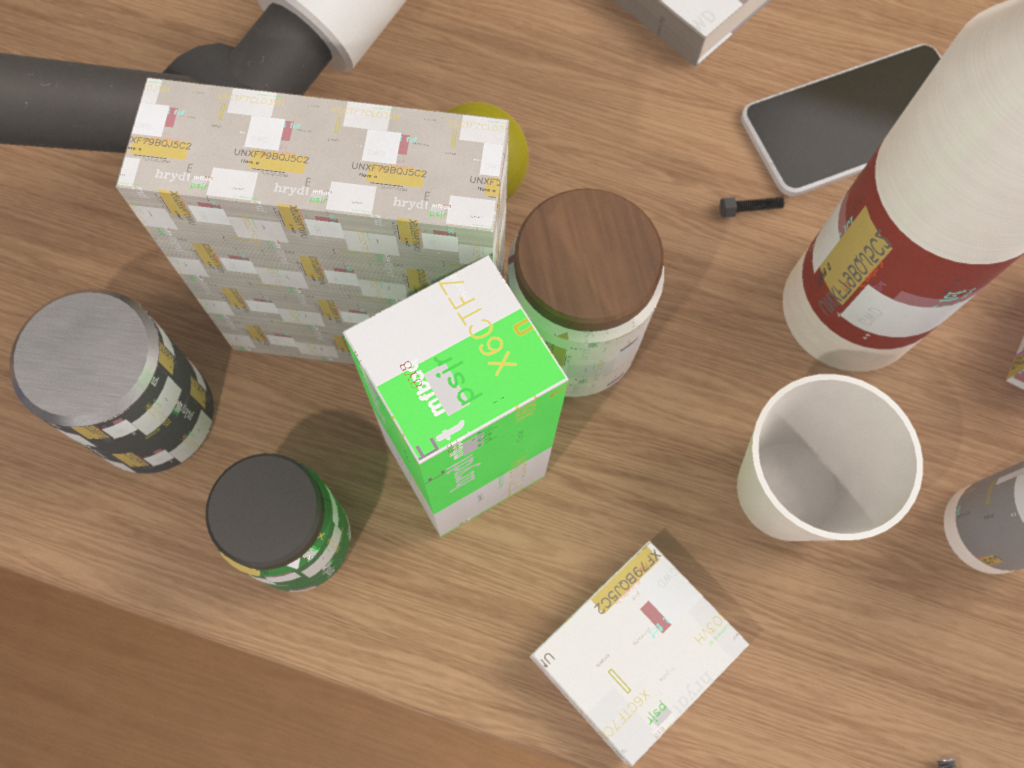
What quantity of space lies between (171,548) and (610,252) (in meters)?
0.305

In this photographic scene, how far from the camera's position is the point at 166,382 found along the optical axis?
494 mm

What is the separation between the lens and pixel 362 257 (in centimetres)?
44.3

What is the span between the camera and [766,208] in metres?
0.627

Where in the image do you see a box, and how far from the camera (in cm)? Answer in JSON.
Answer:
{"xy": [310, 206], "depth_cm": 40.4}

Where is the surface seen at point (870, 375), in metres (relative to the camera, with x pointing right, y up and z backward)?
(0.226, 0.005, -0.598)

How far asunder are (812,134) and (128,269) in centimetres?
46.1

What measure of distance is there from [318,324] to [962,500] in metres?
0.384

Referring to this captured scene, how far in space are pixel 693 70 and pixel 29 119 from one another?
42.5 cm

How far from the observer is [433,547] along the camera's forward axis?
1.830 feet

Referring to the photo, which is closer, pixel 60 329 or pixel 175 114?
pixel 175 114

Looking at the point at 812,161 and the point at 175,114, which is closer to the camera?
the point at 175,114

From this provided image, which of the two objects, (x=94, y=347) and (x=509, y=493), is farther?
(x=509, y=493)

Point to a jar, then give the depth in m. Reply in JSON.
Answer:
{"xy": [588, 282], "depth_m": 0.484}

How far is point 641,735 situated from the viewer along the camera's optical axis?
50.0 cm

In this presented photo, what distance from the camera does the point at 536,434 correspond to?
1.505ft

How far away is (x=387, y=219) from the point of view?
1.326ft

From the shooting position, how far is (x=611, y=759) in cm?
52.3

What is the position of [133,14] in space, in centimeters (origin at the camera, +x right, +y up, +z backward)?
(-26.8, 26.1, -67.2)
